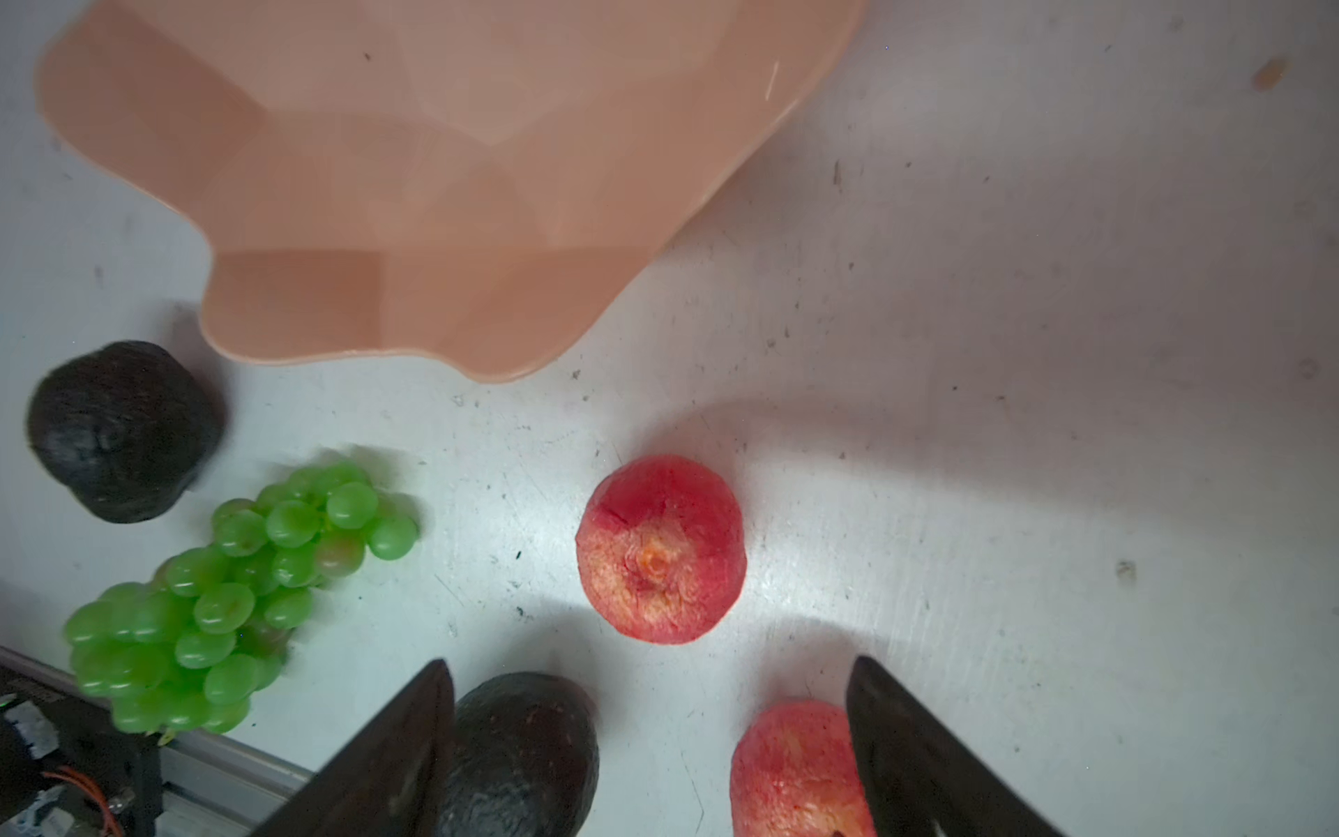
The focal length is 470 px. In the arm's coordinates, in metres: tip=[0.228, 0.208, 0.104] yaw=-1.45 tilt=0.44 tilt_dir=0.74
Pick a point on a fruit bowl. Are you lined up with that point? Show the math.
Fruit bowl: pixel (429, 169)
Going straight down, the gripper lands at: (681, 582)
Offset right in the image: about -0.103 m
Offset up in the image: about 0.129 m
Image right, in the arm's axes = (cos(yaw), sin(yaw)) = (cos(-1.45), sin(-1.45)) = (0.121, -0.993)
Image up, in the arm's axes = (-sin(yaw), cos(yaw)) = (0.993, 0.121)
Move = offset right * image right + offset up * image up = -0.103 * (0.121, -0.993) + 0.129 * (0.993, 0.121) = (0.116, 0.118) m
Target = tip + move = (0.228, 0.208) + (0.116, 0.118) = (0.344, 0.326) m
Length of the move = sqrt(0.116^2 + 0.118^2) = 0.165 m
Lined up (within 0.02 m)? 0.165 >= 0.02, so no
